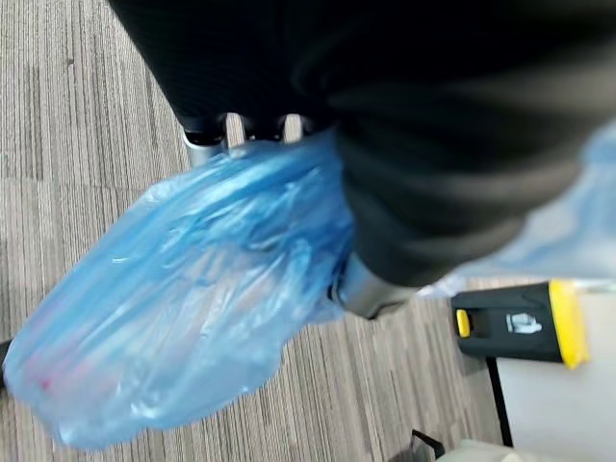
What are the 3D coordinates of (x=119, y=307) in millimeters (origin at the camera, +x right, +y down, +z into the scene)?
(-68, 21, 106)

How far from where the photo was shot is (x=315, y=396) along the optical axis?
782 millimetres

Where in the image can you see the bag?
(192,297)

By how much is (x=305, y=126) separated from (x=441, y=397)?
131.6 centimetres

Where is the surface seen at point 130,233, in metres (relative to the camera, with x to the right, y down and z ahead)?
(-0.066, -0.005, 0.108)

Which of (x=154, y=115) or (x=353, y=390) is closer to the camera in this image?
(x=154, y=115)

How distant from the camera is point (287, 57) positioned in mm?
61

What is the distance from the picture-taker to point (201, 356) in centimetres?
10.6

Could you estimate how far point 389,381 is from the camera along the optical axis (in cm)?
97.1

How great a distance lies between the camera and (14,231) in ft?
1.501

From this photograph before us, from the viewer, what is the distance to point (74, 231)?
19.84 inches

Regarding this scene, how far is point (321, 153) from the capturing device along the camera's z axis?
0.101 meters

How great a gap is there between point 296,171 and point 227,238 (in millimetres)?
33

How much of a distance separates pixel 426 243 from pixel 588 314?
1769 millimetres

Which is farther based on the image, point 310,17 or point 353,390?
point 353,390

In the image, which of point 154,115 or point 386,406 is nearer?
point 154,115

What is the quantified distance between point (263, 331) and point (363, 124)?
0.078 metres

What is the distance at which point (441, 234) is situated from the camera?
67 millimetres
